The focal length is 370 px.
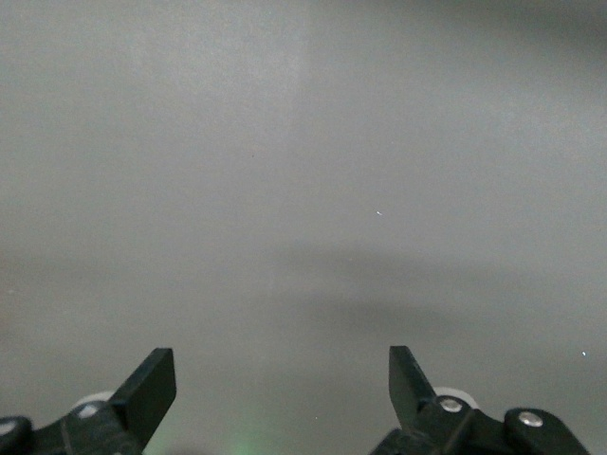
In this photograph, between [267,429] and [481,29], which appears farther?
[267,429]

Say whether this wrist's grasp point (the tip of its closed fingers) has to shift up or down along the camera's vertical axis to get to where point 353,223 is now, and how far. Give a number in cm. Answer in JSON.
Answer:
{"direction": "up", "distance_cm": 7.4}

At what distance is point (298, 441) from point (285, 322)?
0.22 metres

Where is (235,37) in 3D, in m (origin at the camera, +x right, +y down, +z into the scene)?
(-0.091, -0.250, 0.470)

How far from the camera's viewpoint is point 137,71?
18.73 inches

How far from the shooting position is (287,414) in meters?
0.60

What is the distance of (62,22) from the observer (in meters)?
0.46

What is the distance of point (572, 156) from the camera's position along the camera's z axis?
516 mm

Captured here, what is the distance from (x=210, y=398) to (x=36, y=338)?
0.28 meters

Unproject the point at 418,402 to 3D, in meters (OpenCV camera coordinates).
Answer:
(0.035, 0.053, 0.113)

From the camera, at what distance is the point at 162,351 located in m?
0.14

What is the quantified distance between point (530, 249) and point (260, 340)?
430 mm

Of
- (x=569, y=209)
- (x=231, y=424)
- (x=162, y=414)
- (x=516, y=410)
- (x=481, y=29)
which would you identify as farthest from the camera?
(x=231, y=424)

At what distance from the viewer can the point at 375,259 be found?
0.54m

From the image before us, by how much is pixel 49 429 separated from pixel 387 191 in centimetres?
46.9

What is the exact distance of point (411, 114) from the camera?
19.57 inches

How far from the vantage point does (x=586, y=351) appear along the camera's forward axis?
58.4 cm

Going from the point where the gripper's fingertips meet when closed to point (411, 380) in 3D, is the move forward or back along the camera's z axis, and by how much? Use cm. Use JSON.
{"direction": "back", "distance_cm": 4.4}

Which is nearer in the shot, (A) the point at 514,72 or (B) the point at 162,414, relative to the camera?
(B) the point at 162,414

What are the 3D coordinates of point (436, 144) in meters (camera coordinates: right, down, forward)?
(0.180, -0.120, 0.507)

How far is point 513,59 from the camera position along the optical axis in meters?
0.48

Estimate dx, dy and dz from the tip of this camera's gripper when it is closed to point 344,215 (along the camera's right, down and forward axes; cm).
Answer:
(6.5, -8.5, 36.1)

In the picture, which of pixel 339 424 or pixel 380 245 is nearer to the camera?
pixel 380 245

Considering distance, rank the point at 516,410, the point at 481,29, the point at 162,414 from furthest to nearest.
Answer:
the point at 481,29 → the point at 162,414 → the point at 516,410

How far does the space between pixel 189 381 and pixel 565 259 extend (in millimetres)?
610

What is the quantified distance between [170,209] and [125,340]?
220 millimetres

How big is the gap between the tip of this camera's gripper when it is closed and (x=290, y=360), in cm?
43.4
